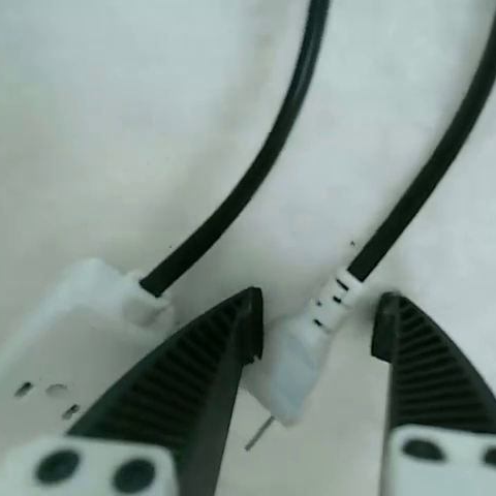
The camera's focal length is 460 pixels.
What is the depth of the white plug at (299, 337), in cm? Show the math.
True size ≈ 3.6 cm
Endpoints: (265, 407), (326, 284)
Size in the image = √((326 - 265)² + (407 - 284)²) = 137 px
Depth = focal length · true size / size in the image = 460 · 3.6 / 137 = 12.1 cm
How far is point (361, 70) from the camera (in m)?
0.096
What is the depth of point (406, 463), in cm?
7.3
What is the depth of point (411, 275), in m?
0.116
